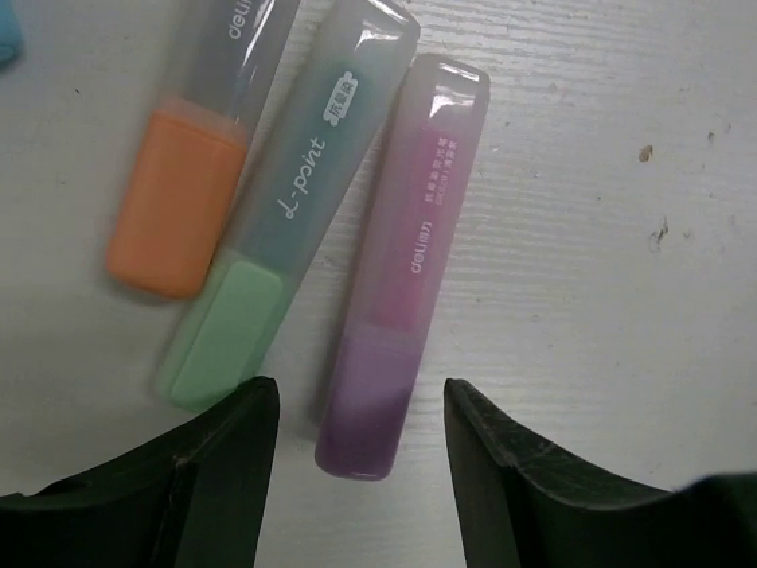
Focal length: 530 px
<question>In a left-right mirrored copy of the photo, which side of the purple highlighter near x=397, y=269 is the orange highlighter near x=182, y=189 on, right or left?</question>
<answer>right</answer>
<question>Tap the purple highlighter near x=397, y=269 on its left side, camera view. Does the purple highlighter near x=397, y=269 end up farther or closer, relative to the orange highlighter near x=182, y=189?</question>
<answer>farther</answer>
